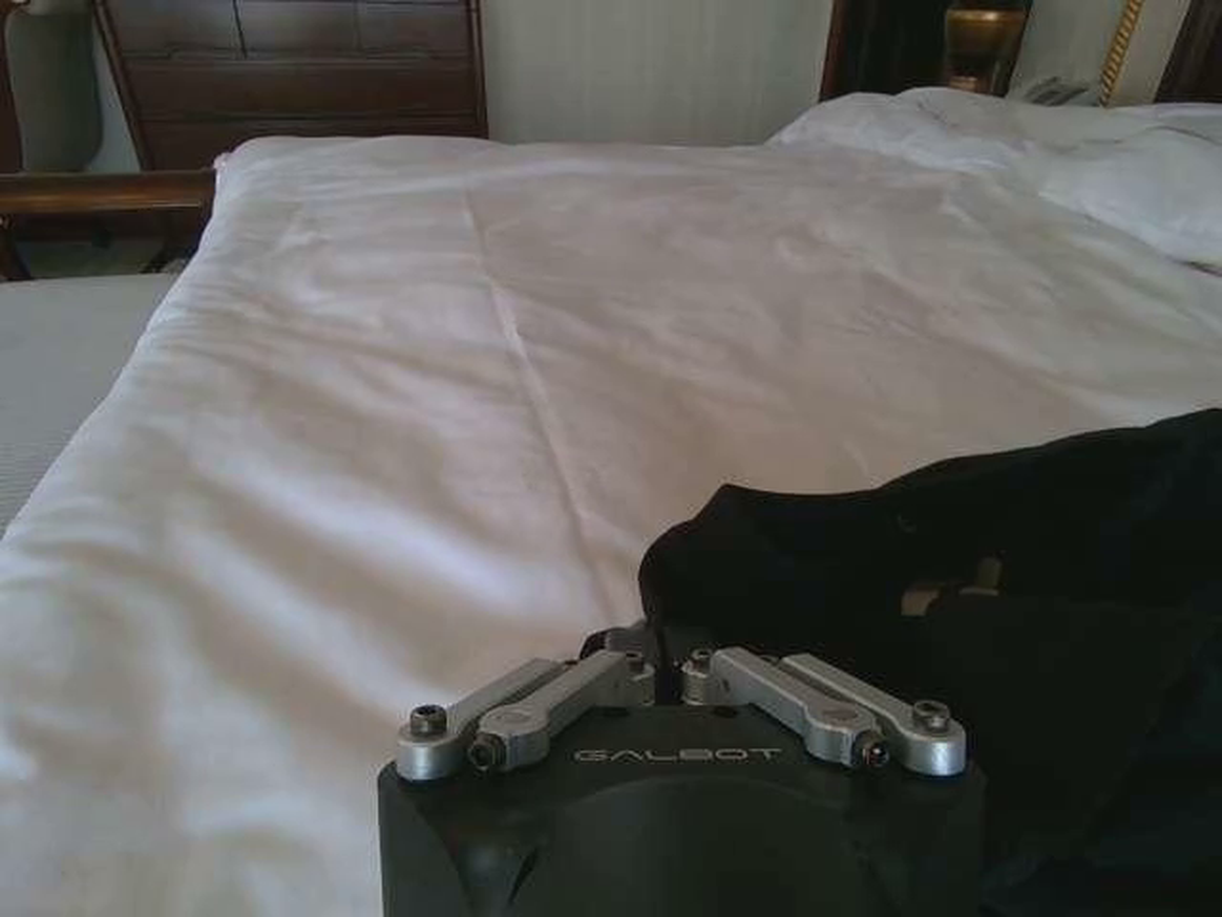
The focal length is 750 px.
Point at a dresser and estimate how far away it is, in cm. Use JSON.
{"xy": [214, 75], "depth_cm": 238.1}
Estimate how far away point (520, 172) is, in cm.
106.9
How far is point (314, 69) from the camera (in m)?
2.441
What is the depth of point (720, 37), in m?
3.159
